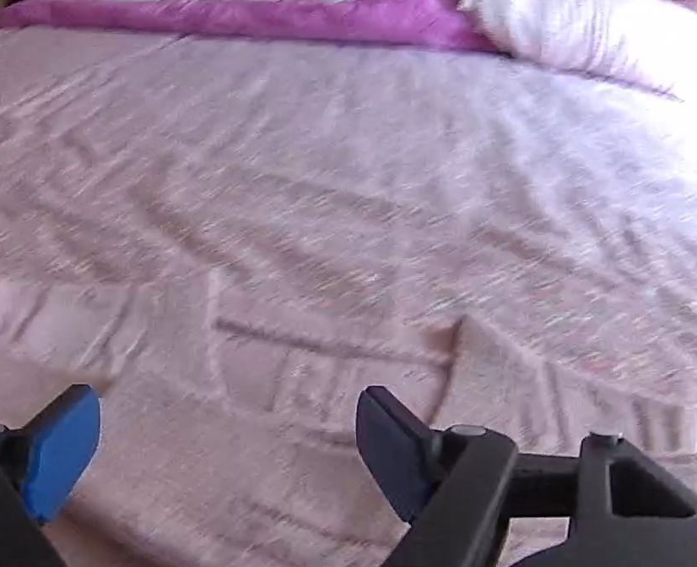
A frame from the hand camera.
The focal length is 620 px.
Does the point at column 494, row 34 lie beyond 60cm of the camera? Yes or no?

yes

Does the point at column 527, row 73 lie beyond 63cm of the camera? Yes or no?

yes

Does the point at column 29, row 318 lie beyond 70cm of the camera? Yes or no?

no

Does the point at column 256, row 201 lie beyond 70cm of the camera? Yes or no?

no

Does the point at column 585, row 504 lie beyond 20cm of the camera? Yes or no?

no

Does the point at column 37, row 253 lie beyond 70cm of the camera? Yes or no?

no

